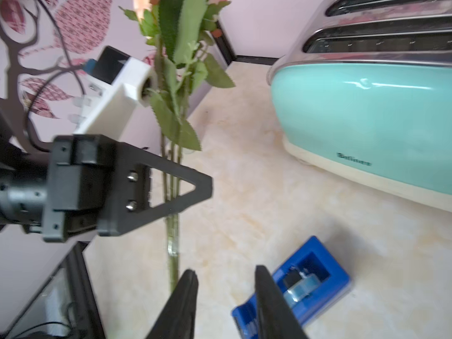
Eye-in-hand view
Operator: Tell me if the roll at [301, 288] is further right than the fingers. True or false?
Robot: True.
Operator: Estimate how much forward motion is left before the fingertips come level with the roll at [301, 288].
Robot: 9.2 centimetres.
